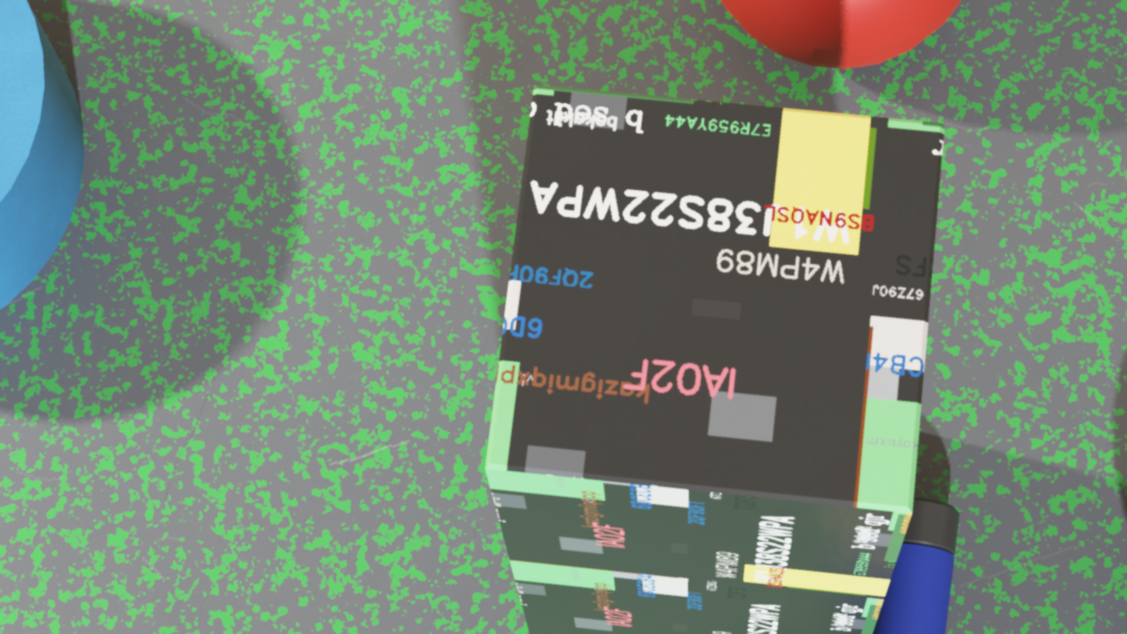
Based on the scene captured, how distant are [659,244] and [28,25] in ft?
0.787

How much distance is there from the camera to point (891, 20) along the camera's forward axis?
0.686 m

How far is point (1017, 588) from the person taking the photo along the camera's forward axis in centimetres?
69.0

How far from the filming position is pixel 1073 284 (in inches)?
28.00

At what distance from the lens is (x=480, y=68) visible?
734 mm

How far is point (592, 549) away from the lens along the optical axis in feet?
1.798

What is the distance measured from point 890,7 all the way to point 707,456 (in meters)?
0.218

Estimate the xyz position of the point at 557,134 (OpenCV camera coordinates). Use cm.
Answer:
(-0.1, -3.2, 51.2)

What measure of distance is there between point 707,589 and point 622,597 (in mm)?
24

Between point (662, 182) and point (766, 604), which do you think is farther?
point (766, 604)

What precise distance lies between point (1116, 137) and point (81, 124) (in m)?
0.257

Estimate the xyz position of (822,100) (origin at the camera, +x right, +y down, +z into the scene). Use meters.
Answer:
(0.064, -0.054, 0.728)

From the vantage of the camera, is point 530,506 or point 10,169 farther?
point 10,169

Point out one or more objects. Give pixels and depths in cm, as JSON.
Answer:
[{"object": "box", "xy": [712, 364], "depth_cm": 49.9}]

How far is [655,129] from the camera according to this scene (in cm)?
51.2

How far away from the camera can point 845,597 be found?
0.563 m

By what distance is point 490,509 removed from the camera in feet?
2.298

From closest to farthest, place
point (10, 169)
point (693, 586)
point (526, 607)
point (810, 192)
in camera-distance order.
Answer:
point (810, 192) → point (693, 586) → point (526, 607) → point (10, 169)
